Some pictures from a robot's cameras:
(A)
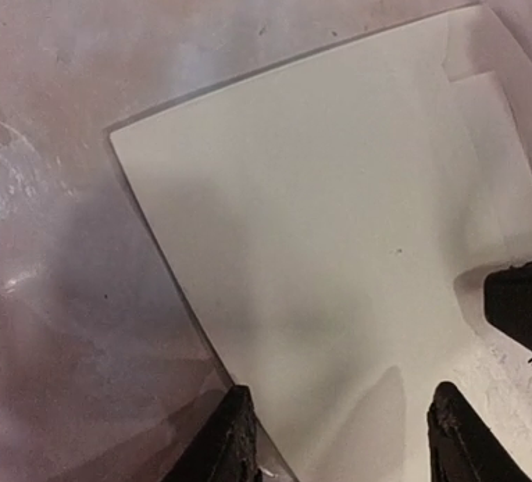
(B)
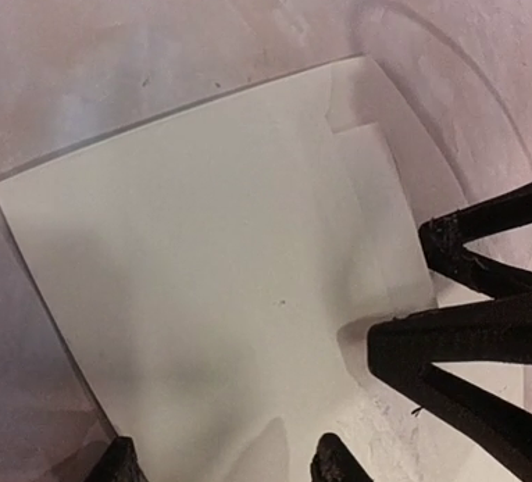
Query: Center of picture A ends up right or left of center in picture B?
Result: left
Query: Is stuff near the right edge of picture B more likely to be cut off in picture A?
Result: yes
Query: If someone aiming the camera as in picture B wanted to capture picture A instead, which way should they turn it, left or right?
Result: left
